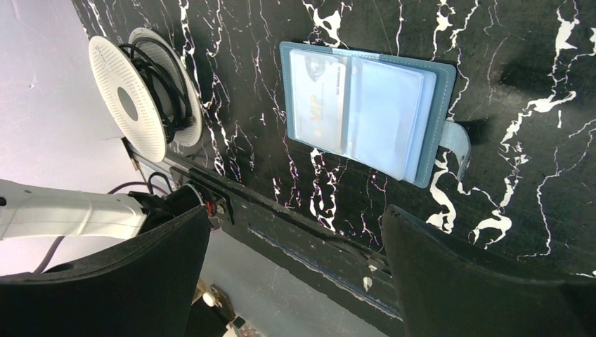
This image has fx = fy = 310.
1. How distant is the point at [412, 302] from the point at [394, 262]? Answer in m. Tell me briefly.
The distance is about 0.022 m.
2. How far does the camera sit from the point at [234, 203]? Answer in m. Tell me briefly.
It's 0.543 m away.
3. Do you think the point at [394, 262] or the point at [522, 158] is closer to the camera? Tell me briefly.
Pretty sure it's the point at [394, 262].
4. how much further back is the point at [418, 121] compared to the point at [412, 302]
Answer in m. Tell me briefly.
About 0.122 m further away.
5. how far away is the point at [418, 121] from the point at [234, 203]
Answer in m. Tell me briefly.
Roughly 0.385 m in a straight line.
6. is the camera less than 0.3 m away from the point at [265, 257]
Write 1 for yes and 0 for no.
0
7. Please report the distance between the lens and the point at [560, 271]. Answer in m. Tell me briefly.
The depth is 0.227 m.
